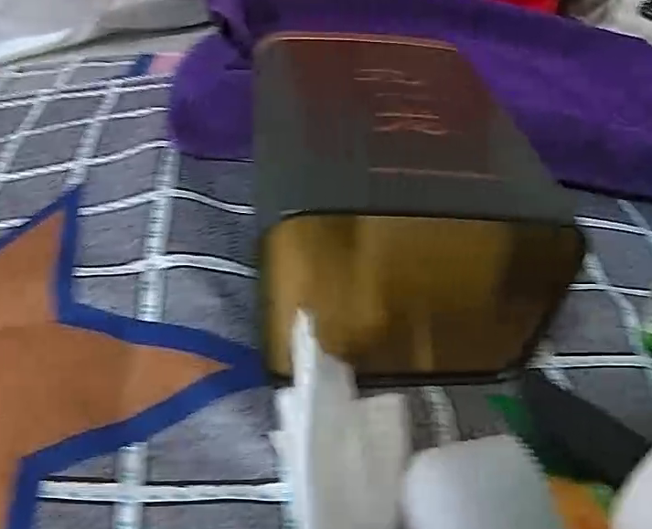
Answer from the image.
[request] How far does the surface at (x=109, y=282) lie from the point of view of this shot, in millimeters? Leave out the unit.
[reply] 178
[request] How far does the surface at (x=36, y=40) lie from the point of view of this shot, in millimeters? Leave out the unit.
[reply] 327
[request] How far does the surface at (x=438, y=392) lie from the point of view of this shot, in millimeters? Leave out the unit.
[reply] 158
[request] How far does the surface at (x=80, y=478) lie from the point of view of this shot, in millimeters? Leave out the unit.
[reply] 127
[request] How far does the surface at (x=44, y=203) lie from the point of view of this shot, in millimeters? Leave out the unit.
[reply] 213
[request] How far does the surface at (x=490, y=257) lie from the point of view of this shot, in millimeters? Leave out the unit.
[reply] 129
